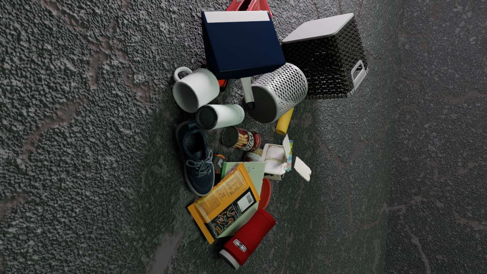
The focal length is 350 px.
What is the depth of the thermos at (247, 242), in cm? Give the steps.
Opposite edges: (269, 213), (227, 262)
Physical size across the line of sight ≈ 21.3 cm
Size in pixels = √((269 - 227)² + (262 - 213)²) = 65 px
Depth = focal length · physical size / size in pixels = 350 · 21.3 / 65 = 114.7 cm
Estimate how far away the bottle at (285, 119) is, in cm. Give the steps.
Opposite edges: (292, 107), (283, 134)
Physical size across the line of sight ≈ 11.1 cm
Size in pixels = √((292 - 283)² + (134 - 107)²) = 28 px
Depth = focal length · physical size / size in pixels = 350 · 11.1 / 28 = 138.8 cm
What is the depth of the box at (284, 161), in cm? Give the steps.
Opposite edges: (264, 171), (311, 171)
Physical size across the line of sight ≈ 16.4 cm
Size in pixels = 311 - 264 = 47 px
Depth = focal length · physical size / size in pixels = 350 · 16.4 / 47 = 122.1 cm
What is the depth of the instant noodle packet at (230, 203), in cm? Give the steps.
Opposite edges: (199, 227), (263, 173)
Physical size across the line of sight ≈ 26.1 cm
Size in pixels = √((263 - 199)² + (227 - 173)²) = 84 px
Depth = focal length · physical size / size in pixels = 350 · 26.1 / 84 = 108.8 cm
